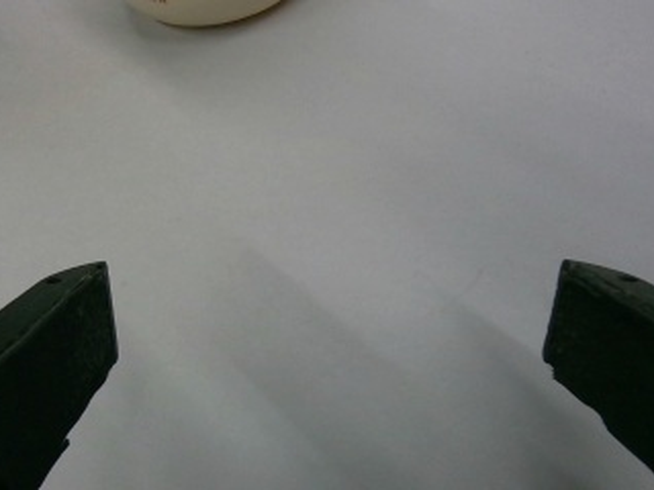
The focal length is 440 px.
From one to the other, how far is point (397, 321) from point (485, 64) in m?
0.10

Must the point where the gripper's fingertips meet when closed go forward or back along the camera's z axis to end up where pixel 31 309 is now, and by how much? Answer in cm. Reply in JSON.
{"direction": "back", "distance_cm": 4.6}

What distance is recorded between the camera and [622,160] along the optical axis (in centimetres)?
14.3

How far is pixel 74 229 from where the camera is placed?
0.14m

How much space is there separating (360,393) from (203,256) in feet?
0.21

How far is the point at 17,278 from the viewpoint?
5.42 inches

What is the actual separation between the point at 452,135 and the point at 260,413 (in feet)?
0.35

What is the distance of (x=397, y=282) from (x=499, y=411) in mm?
41

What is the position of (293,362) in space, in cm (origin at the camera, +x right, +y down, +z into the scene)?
(-0.9, 3.2, 12.0)

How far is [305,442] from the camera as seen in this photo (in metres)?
0.11

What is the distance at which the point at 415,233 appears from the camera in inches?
5.35

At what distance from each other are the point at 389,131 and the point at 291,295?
0.220 feet

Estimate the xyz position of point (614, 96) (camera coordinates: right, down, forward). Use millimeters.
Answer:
(94, -49, 154)

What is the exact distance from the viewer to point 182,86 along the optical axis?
0.17m

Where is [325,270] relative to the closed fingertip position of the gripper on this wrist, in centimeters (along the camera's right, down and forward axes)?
(0.1, -0.1, 2.0)

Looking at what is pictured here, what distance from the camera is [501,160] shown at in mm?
146

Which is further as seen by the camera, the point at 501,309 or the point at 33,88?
the point at 33,88

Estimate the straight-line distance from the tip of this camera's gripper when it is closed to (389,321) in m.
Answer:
0.03

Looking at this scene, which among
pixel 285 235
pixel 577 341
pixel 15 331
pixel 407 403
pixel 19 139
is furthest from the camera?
pixel 19 139

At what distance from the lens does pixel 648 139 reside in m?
0.15

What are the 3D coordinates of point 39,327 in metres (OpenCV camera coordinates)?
(-0.044, 0.013, 0.063)

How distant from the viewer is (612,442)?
0.354 feet

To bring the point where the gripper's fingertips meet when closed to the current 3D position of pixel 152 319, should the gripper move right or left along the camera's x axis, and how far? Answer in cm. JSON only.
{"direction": "left", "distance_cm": 5.1}

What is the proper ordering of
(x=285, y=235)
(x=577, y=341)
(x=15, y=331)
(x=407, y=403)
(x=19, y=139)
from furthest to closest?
(x=19, y=139), (x=285, y=235), (x=407, y=403), (x=577, y=341), (x=15, y=331)

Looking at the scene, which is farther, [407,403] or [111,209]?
[111,209]

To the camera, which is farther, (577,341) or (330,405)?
(330,405)

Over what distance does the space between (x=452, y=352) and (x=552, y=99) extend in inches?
3.77
